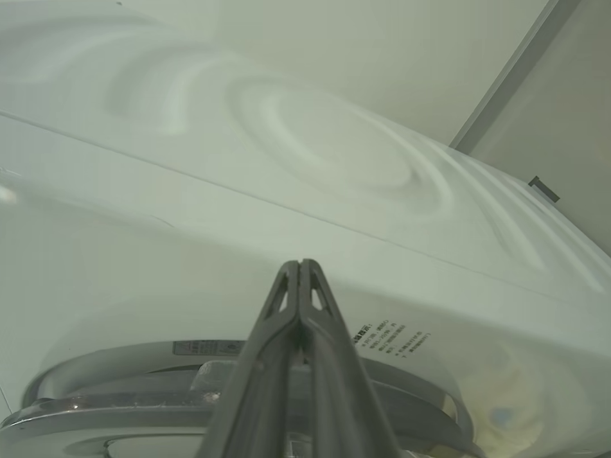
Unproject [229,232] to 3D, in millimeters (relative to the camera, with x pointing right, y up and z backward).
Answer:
(-34, -1, -143)

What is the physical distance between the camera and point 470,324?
17.9cm

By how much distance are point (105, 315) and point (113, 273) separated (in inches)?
1.35

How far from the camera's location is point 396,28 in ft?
2.050

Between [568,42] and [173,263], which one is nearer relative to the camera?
[173,263]

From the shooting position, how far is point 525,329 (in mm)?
189

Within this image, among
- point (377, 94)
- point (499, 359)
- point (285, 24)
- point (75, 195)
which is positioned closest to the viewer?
point (75, 195)

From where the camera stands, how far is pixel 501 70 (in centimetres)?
66.5

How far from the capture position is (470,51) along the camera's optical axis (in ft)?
2.115

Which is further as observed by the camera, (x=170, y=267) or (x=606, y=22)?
(x=606, y=22)

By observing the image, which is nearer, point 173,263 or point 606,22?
point 173,263

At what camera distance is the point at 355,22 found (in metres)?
0.619

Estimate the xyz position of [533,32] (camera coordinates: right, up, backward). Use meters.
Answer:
(0.453, 0.391, -0.618)

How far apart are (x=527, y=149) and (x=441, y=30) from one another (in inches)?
12.61

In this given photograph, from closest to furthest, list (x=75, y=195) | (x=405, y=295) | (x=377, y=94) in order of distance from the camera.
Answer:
(x=75, y=195), (x=405, y=295), (x=377, y=94)

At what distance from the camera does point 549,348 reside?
198 millimetres

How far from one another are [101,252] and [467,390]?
0.806 ft

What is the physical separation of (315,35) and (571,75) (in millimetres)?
548

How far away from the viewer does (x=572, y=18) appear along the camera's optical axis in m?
0.598

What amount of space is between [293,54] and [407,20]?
0.231 m

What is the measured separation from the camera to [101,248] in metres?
0.140

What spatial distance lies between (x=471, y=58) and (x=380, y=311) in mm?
693

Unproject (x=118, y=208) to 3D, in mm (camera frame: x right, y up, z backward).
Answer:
(-77, 8, -129)
